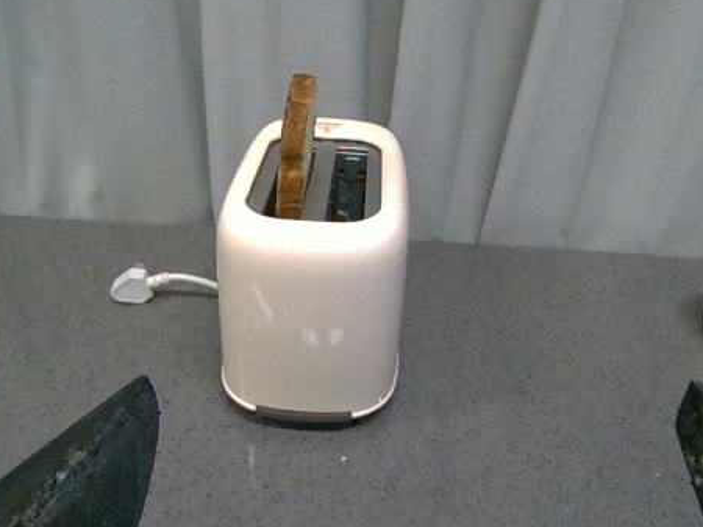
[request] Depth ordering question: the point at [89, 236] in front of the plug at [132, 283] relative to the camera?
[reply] no
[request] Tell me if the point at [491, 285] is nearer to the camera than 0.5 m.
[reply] no
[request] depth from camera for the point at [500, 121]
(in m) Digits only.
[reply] 0.652
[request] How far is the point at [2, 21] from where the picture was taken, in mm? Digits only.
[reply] 624
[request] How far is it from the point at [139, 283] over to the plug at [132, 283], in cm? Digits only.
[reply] 0.7
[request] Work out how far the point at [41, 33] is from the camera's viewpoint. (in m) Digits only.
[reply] 0.631
